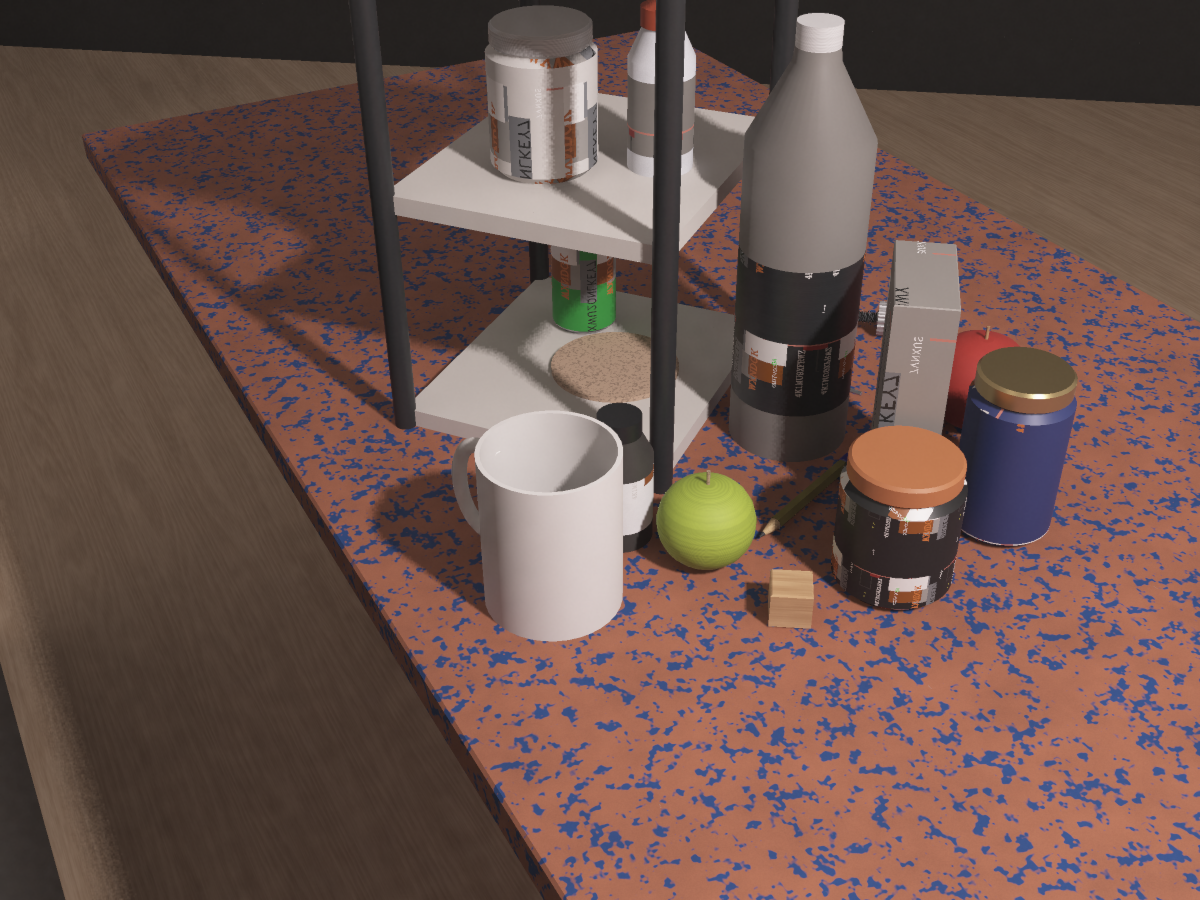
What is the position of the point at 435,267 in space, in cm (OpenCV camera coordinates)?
(-15.2, -16.8, 127.6)

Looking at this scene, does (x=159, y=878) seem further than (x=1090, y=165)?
No

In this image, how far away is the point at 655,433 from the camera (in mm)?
958

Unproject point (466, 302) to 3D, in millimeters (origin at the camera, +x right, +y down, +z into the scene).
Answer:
(-118, -130, 1221)

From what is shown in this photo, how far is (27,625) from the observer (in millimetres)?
1856

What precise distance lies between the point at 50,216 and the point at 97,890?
5.937 feet

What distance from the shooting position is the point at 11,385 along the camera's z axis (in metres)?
2.356

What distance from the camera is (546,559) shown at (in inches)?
32.43

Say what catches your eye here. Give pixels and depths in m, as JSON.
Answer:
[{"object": "pencil", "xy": [805, 497], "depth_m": 0.966}, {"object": "coaster", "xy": [605, 367], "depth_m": 1.095}]

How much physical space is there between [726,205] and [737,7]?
7.279ft

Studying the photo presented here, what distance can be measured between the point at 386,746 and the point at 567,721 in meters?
0.922

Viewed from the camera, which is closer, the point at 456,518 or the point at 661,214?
the point at 661,214

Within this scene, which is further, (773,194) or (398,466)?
(398,466)

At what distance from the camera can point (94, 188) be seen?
9.914 feet

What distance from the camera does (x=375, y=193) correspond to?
37.26 inches

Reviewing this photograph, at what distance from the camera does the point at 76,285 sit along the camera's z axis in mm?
2652

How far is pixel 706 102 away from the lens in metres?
1.614

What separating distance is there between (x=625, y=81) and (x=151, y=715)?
3.191 ft
